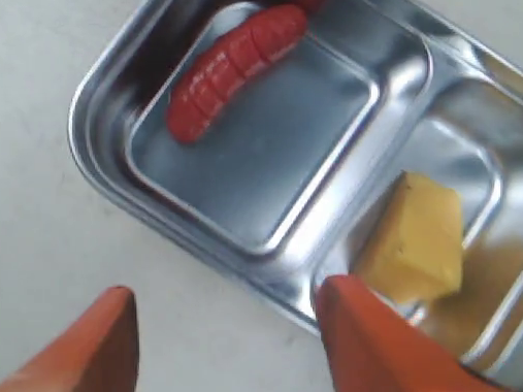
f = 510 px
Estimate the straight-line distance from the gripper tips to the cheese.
13.8 centimeters
